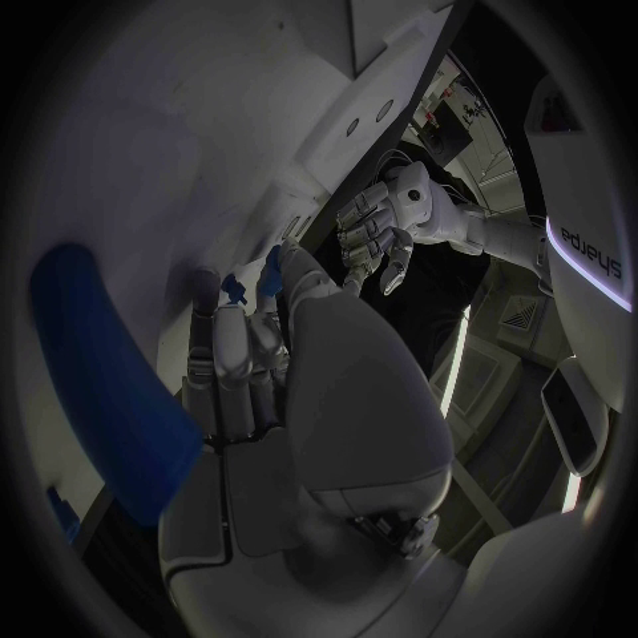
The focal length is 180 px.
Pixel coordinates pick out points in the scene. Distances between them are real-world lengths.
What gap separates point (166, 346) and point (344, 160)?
194 millimetres

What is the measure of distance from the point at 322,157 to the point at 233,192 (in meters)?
0.07

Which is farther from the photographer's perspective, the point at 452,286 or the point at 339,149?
the point at 452,286

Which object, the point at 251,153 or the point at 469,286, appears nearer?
the point at 251,153

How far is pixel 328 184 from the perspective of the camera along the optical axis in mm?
160

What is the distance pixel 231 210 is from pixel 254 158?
24 mm

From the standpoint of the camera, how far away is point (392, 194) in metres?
0.22

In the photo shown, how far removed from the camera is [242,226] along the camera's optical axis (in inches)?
3.89

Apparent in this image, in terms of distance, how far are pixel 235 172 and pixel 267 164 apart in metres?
0.02

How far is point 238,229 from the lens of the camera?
0.318 feet

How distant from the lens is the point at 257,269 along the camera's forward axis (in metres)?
0.18

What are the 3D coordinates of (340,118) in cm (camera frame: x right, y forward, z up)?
(1.6, 7.8, 9.2)

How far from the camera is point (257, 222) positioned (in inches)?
4.02

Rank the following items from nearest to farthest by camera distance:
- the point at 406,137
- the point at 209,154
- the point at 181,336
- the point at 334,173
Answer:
the point at 209,154 → the point at 181,336 → the point at 334,173 → the point at 406,137

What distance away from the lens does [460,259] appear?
109.1 centimetres

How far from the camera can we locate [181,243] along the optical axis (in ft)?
0.20

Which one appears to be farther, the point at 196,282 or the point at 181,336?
the point at 181,336

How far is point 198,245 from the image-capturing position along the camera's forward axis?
7.2 cm

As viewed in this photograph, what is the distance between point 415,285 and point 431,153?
2.880 feet

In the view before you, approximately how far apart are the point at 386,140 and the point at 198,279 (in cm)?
33.7

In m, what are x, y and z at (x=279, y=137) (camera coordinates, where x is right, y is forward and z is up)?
(-0.016, 0.067, 0.069)

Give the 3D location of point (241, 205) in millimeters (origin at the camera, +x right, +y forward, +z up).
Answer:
(-38, 83, 48)

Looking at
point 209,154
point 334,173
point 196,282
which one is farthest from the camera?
point 334,173
